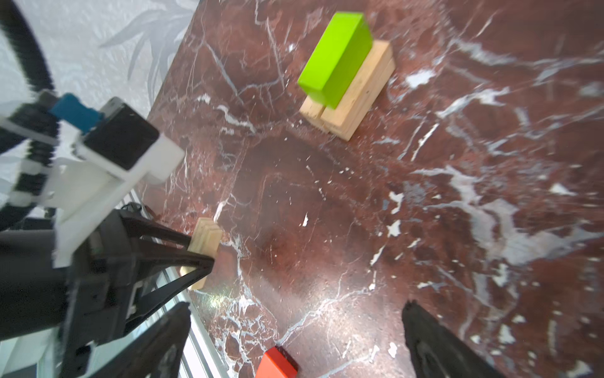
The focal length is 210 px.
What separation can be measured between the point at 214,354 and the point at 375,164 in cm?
26.8

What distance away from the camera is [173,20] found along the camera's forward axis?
54.2 centimetres

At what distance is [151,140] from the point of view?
0.440ft

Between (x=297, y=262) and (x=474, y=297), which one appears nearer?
(x=474, y=297)

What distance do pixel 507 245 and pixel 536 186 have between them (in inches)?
1.53

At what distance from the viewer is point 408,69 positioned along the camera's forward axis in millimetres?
193

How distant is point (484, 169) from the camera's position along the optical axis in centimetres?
14.9

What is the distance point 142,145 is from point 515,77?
0.839 ft

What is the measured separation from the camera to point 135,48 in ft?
1.708

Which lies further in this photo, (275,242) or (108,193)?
(275,242)

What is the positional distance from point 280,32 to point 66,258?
1.078 ft

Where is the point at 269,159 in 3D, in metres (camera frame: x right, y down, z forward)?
(-0.031, -0.036, 0.266)

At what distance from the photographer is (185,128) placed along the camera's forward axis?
0.403 m

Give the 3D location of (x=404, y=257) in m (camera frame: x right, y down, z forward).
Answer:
(0.085, 0.049, 0.164)

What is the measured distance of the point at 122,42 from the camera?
1.651ft

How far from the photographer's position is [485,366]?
6.1 centimetres

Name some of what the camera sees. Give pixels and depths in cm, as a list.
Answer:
- lime-green brick (337, 62): 16.5 cm
- plank (203, 238): 20.3 cm

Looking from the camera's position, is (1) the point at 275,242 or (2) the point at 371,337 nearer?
(2) the point at 371,337
